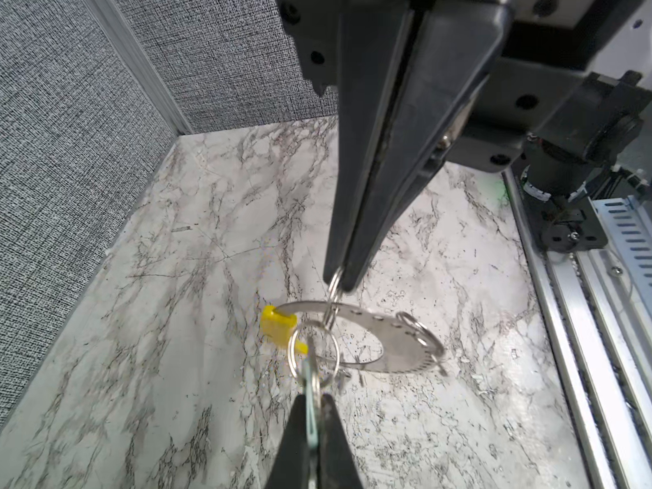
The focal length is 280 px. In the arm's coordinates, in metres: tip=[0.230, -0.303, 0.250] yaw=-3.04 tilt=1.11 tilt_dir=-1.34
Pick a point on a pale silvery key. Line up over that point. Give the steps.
Pale silvery key: at (310, 381)
Where the gripper would land: (364, 449)
Offset right in the picture ≈ 0.002 m
Offset up in the picture ≈ 0.008 m
Picture right, in the arm's axes = (cos(yaw), sin(yaw)) = (cos(-3.04), sin(-3.04)) = (-0.995, -0.101)
Picture up, in the arm's axes = (-sin(yaw), cos(yaw)) = (0.101, -0.995)
Move = offset right × picture right + offset up × picture up = 0.002 × (-0.995, -0.101) + 0.008 × (0.101, -0.995) = (-0.001, -0.008) m
Goal = tip + move = (0.230, -0.303) + (-0.001, -0.008) = (0.229, -0.311) m
Distance to move = √((-0.001)² + (-0.008)²) = 0.008 m
Already lined up (within 0.02 m)? 0.008 < 0.02, so yes
